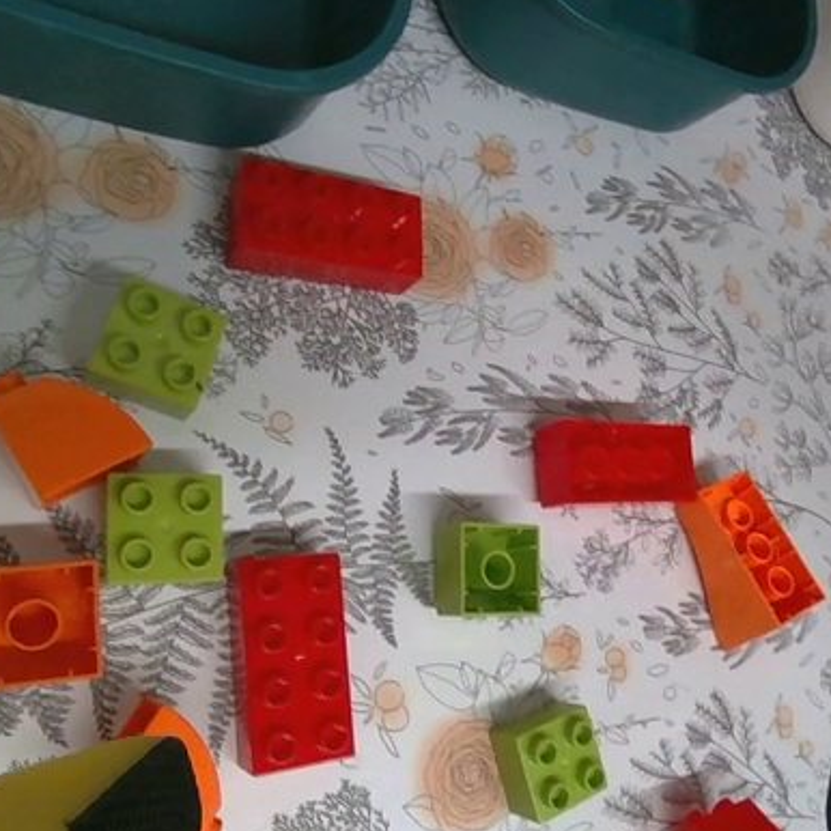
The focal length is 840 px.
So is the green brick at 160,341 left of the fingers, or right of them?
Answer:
From what I can see, left.
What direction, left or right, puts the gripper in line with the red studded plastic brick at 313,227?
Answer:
It's left for the red studded plastic brick at 313,227.
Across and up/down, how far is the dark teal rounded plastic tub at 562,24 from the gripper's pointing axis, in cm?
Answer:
The alignment correction needed for the dark teal rounded plastic tub at 562,24 in gripper coordinates is 2.1cm to the right and 8.4cm up.
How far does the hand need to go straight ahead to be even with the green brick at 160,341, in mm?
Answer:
Looks like 168mm.
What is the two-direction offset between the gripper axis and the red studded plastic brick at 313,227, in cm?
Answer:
The alignment correction needed for the red studded plastic brick at 313,227 in the gripper frame is 6.3cm to the left and 2.2cm up.
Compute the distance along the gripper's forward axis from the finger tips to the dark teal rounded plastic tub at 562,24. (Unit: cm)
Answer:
About 26.3cm along the axis.
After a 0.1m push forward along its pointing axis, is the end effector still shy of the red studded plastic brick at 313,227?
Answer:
yep
